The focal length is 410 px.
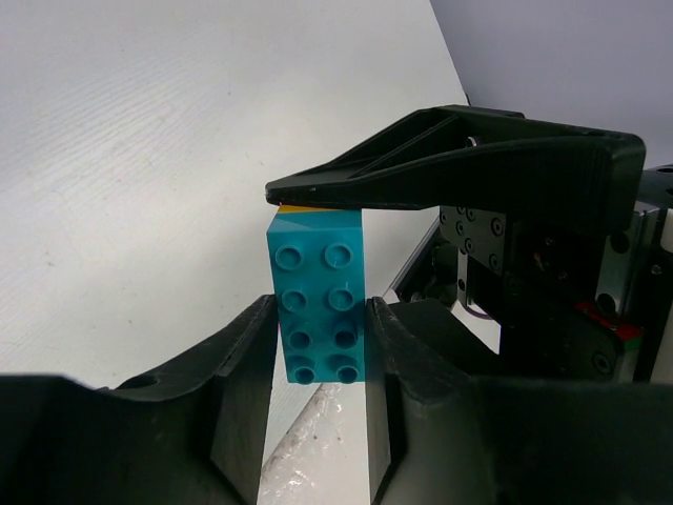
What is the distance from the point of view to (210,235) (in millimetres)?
356

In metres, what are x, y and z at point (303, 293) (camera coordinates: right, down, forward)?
(-0.010, 0.011, 0.139)

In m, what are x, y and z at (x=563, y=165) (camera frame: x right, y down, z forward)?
(0.056, -0.023, 0.099)

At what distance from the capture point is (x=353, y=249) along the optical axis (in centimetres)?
13.4

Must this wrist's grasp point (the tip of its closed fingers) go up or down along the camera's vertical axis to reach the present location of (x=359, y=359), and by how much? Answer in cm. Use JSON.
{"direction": "down", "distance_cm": 2.0}

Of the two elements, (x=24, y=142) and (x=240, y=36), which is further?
(x=240, y=36)

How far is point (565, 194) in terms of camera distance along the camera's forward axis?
10.1cm

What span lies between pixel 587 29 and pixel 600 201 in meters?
0.607

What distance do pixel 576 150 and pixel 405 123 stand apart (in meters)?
0.084

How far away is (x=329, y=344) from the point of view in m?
0.148

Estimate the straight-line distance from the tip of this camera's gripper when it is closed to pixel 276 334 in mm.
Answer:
18

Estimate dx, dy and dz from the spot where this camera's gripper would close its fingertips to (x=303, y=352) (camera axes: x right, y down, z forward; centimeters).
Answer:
(-0.5, 1.7, 0.0)

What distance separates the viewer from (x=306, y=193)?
0.494 feet

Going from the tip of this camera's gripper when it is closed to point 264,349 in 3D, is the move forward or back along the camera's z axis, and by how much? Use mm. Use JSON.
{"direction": "back", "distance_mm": 29}

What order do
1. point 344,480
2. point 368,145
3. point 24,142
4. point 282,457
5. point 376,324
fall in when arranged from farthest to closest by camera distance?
point 344,480 → point 282,457 → point 24,142 → point 368,145 → point 376,324

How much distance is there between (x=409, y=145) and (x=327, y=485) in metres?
0.414

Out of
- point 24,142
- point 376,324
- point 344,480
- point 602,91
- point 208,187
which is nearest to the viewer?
point 376,324

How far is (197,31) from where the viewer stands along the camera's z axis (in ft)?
1.140

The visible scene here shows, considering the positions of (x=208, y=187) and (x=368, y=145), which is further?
(x=208, y=187)

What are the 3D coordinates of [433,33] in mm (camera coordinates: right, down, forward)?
(148, -330, 595)

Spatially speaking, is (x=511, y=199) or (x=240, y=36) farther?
(x=240, y=36)

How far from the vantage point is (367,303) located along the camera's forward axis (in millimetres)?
136

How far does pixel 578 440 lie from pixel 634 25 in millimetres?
682

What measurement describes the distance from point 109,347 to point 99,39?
0.226 meters

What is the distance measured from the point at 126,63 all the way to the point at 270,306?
0.905 ft

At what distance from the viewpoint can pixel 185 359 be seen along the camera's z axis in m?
0.089

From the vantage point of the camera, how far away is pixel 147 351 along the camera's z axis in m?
0.319
